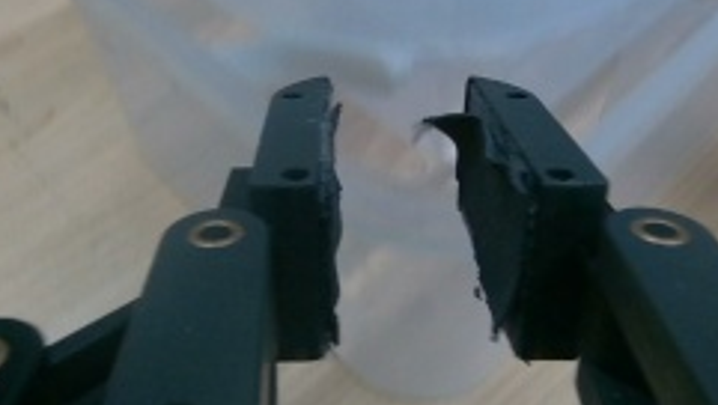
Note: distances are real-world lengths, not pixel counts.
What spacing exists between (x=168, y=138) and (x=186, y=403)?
0.649ft

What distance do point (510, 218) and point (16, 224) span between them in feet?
0.694

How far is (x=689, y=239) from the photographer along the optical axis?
2.98 inches

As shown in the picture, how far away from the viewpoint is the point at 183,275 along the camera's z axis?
0.070 m

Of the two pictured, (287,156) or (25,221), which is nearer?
(287,156)

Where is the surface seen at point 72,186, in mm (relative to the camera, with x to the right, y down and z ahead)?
(-111, -7, 251)

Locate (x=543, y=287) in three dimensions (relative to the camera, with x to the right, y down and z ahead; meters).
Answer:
(0.024, 0.011, 0.086)

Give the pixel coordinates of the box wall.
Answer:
[215, 87]

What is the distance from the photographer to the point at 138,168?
25.6 centimetres

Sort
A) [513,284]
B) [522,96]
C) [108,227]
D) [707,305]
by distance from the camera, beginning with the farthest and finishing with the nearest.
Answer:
1. [108,227]
2. [522,96]
3. [513,284]
4. [707,305]

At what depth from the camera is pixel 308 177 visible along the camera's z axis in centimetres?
8.5

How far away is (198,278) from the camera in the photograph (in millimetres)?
70

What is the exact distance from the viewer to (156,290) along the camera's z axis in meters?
0.067

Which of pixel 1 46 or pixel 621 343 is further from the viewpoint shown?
pixel 1 46

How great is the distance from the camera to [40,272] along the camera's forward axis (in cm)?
22.8

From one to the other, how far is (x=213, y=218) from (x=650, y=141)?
0.736ft

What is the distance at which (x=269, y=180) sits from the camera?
0.273 feet

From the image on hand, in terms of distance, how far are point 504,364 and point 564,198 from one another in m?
0.136
